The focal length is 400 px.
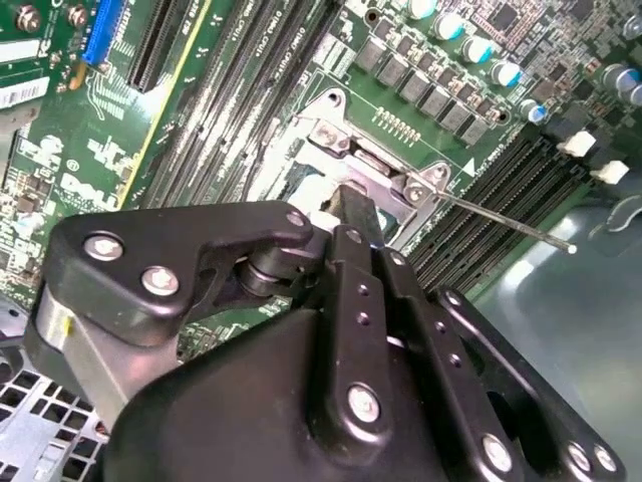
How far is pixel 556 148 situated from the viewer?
15.8 centimetres

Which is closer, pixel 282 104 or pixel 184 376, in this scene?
pixel 184 376

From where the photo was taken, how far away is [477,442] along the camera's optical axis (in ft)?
0.22

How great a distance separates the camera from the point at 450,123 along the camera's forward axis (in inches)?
6.22

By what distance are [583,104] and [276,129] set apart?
0.412 ft

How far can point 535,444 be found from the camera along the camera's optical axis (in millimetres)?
87

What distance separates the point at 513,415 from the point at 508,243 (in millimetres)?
110

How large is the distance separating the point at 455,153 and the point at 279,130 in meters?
0.08

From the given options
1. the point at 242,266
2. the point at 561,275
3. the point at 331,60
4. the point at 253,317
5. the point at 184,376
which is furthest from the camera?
the point at 253,317

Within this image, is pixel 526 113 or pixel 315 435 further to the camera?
pixel 526 113

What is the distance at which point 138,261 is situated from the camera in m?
0.07

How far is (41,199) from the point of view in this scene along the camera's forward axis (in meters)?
0.19

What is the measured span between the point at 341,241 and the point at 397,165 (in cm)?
6.3

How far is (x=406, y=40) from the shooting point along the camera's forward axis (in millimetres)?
149

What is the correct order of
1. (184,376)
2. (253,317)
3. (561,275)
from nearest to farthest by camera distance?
(184,376)
(561,275)
(253,317)

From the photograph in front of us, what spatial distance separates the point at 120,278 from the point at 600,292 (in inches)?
6.76

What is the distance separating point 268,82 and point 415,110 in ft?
0.20

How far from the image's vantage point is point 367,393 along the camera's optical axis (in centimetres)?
6.8

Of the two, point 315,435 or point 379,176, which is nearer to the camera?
point 315,435

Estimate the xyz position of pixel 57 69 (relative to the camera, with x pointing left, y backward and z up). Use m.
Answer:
(0.090, -0.135, 0.058)

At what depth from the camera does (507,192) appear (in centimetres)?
17.5

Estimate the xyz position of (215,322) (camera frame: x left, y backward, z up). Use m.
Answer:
(0.060, -0.226, -0.048)

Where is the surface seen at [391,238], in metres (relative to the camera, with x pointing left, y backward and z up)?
(-0.033, -0.185, 0.000)
